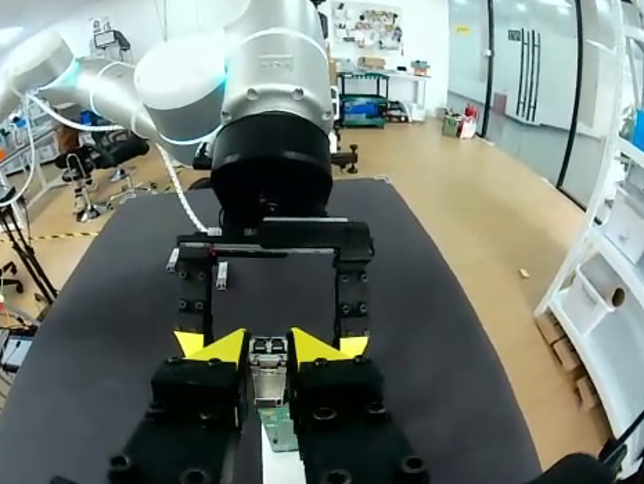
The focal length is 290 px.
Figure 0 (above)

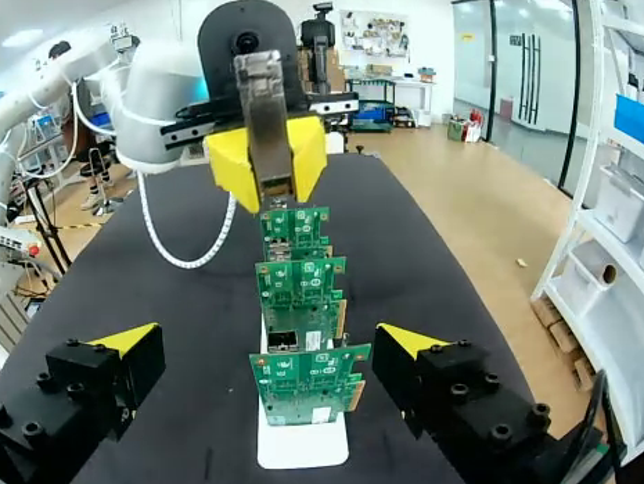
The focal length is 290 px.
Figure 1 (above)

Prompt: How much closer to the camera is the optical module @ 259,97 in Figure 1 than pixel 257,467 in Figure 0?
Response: 13.3 cm

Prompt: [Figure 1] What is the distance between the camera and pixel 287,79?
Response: About 17.5 cm

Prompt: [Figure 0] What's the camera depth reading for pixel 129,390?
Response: About 26.2 cm

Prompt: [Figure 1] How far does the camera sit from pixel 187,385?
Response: About 26.1 cm

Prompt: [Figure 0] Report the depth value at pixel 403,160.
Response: About 267.2 cm

